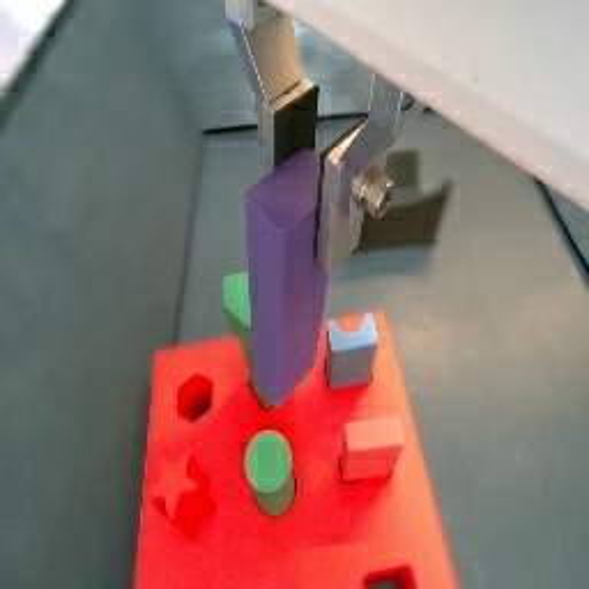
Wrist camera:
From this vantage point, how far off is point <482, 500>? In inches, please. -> 12.6
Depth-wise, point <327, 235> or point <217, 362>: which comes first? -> point <327, 235>
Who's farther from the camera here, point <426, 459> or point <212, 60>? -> point <212, 60>
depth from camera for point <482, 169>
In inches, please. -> 20.8
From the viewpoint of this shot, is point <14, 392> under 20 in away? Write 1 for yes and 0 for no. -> 1
